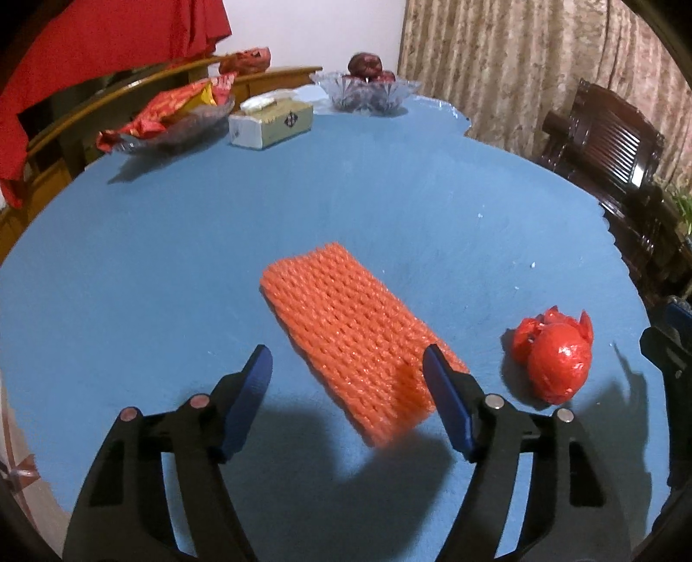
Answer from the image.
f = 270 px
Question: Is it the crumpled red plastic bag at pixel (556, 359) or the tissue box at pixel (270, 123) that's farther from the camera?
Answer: The tissue box

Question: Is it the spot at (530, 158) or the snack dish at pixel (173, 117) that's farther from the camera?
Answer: The spot at (530, 158)

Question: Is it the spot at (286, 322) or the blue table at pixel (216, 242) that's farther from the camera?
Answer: The blue table at pixel (216, 242)

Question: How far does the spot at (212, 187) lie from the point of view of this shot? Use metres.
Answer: 0.278 m

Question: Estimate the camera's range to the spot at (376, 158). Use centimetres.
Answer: 32.9 cm

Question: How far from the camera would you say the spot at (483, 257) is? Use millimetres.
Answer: 210 mm

